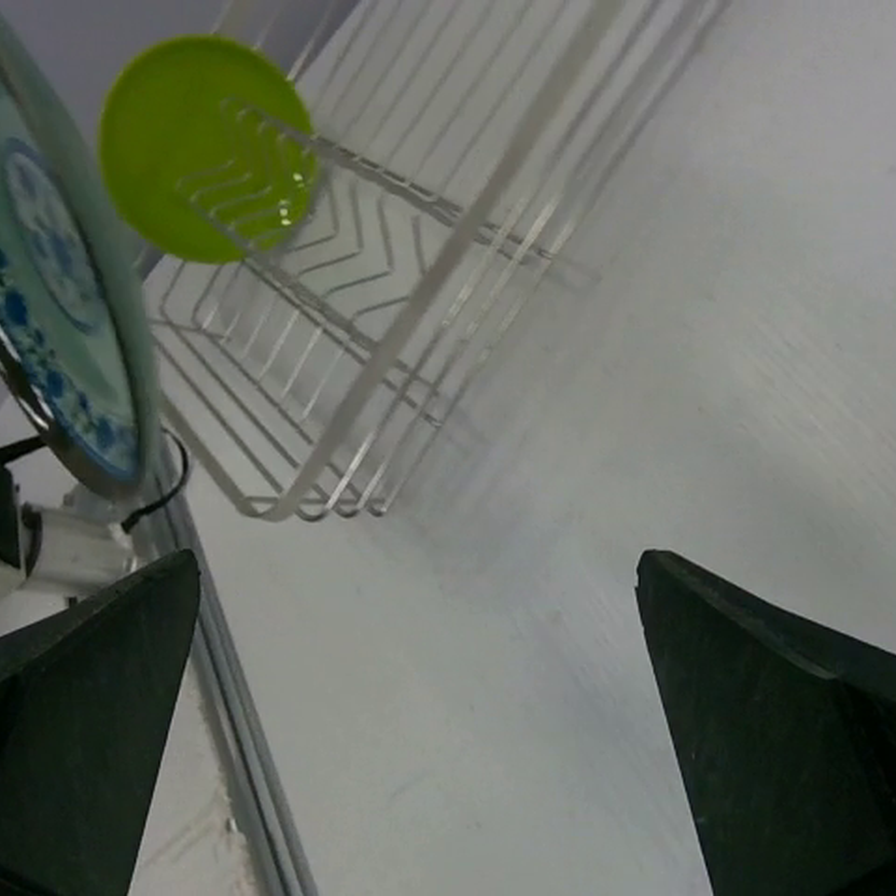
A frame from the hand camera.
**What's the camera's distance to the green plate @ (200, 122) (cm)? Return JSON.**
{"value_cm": 50.6}

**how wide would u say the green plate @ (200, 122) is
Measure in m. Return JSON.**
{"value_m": 0.143}

